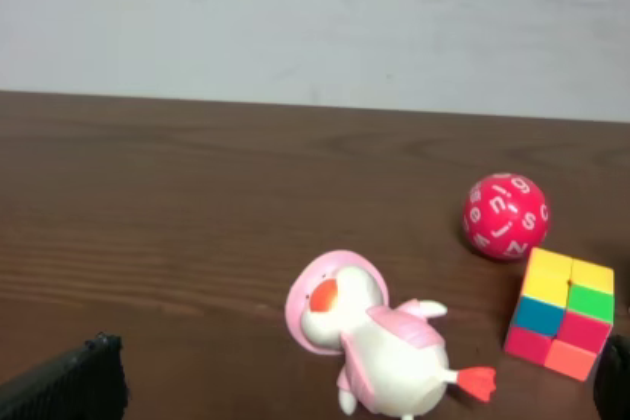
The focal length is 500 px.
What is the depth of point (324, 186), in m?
0.46
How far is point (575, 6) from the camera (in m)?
0.54
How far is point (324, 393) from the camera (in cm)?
27.5
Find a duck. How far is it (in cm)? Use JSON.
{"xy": [373, 347], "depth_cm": 25.0}
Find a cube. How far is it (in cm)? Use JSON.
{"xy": [560, 312], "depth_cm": 27.1}
